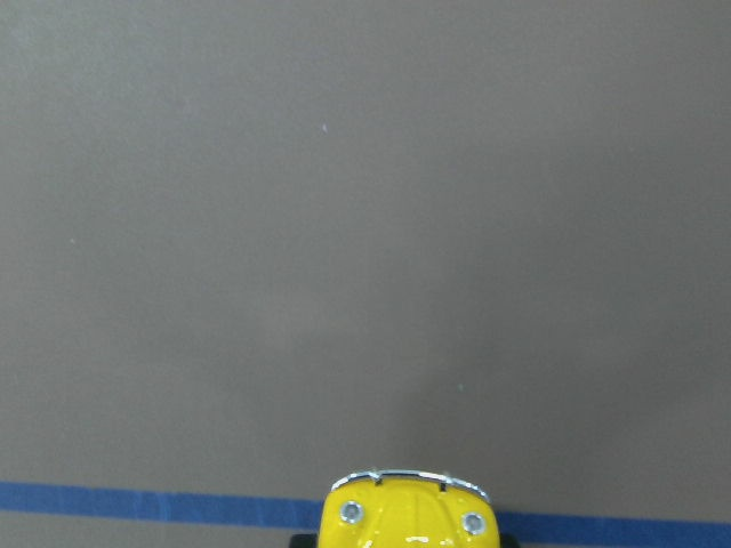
1. How much distance separates the camera from the spot at pixel (91, 411)?
a. 0.848 m b. 1.796 m c. 0.189 m d. 0.400 m
c
2. camera to the spot at pixel (595, 392) distance pls
a. 0.067 m b. 0.040 m c. 0.111 m d. 0.183 m
d
3. Need depth of the spot at pixel (313, 523) from the camera.
a. 0.475 m b. 0.295 m c. 0.184 m d. 0.114 m
c
4. Distance from the spot at pixel (233, 89) to the spot at pixel (222, 49)? [meters]
0.016 m.
5. Is the spot at pixel (109, 293) out past 0.4 m from the camera?
a. Yes b. No
b
6. how far is it the spot at pixel (595, 392) to the spot at pixel (91, 411)
a. 0.178 m b. 0.356 m
a
7. Any idea how far the spot at pixel (313, 523) is from the spot at pixel (109, 293)?
a. 0.820 m b. 0.419 m c. 0.214 m d. 0.109 m
d
